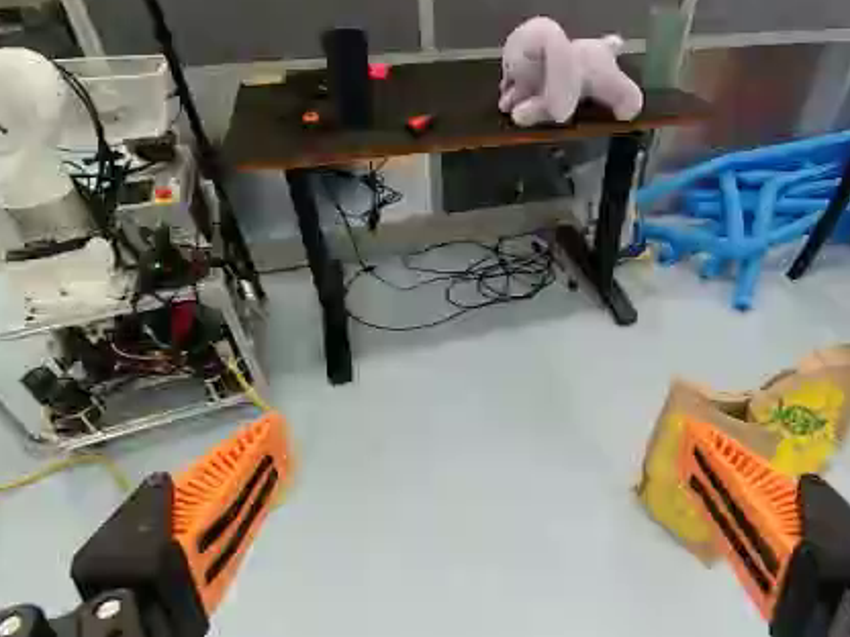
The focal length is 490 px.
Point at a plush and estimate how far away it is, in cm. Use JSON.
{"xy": [554, 72], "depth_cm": 96.5}
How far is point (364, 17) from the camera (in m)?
1.37
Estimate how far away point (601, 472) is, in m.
1.15
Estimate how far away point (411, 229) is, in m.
1.82
